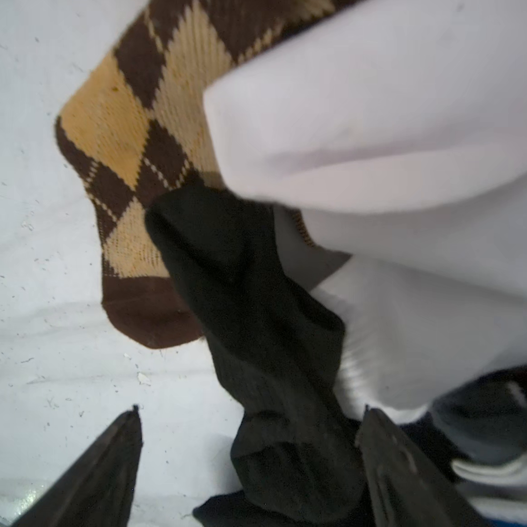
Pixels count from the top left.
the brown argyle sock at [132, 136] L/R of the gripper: Left.
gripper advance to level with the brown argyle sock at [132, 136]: 2 inches.
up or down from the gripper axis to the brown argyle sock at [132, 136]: Up.
